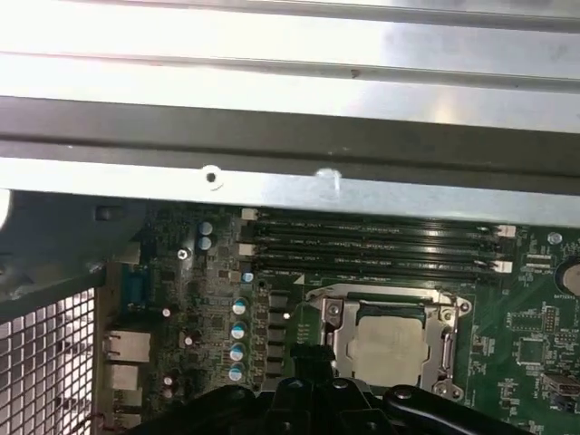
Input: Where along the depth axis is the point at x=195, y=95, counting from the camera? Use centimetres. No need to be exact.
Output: It's 23 cm away.
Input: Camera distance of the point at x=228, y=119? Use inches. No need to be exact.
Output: I'd estimate 3 in.
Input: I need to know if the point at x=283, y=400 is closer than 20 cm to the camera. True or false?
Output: true
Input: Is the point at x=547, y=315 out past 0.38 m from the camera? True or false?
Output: false
